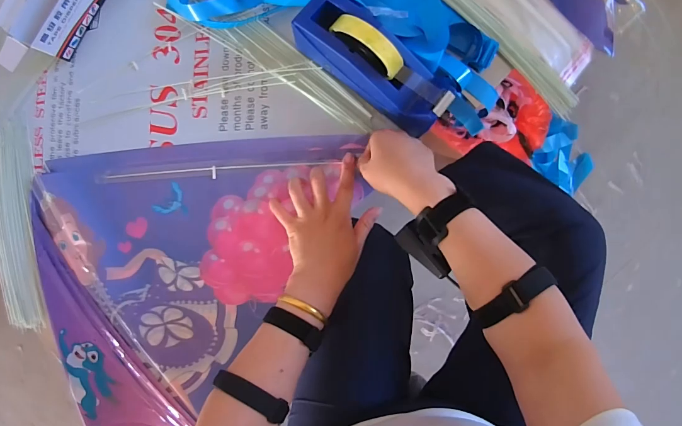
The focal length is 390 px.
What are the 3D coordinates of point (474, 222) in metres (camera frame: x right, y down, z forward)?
(0.124, 0.008, 0.346)

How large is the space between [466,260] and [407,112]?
0.19m

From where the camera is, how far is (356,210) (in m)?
0.51

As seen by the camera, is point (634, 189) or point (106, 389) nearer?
point (106, 389)

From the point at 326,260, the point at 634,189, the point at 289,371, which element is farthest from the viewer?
the point at 634,189

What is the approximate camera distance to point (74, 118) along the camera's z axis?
0.49 m

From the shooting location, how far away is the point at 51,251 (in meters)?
0.50

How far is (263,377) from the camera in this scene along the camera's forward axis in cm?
34.8

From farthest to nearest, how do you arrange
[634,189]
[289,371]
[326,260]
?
1. [634,189]
2. [326,260]
3. [289,371]

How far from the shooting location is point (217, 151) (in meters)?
0.49

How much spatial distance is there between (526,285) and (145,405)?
1.937 feet

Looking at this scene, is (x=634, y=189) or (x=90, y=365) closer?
(x=90, y=365)

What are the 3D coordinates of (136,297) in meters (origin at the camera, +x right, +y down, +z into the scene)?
(-0.307, 0.127, 0.515)

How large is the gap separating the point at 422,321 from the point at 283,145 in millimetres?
697

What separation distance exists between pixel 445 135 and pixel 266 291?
21.46 inches

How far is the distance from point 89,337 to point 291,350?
38.6 cm

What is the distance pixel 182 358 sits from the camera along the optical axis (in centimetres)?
52.7

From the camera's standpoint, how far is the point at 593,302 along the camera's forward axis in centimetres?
38.6

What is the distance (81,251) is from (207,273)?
21.3cm

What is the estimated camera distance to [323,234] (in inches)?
17.90

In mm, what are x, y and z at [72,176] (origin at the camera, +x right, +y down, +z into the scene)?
(-407, -57, 487)

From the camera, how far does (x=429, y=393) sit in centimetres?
52.1

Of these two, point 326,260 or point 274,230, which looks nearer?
point 326,260
